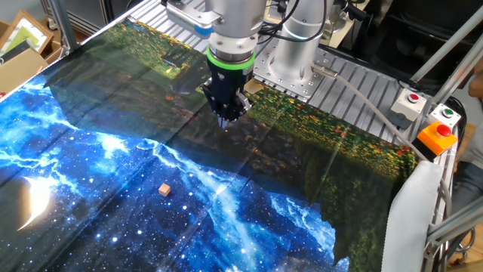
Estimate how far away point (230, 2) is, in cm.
50.0
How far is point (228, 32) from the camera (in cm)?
53.9
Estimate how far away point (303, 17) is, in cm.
96.7
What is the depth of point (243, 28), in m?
0.533
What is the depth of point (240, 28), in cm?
53.2
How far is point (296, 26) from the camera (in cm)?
99.8
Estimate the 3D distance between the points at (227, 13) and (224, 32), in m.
0.036
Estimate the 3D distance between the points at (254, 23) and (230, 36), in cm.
4.3
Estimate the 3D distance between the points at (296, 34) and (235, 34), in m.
0.523
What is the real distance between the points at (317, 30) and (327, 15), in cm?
4.9
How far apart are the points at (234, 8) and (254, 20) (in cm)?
4.0
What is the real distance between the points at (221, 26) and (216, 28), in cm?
1.3
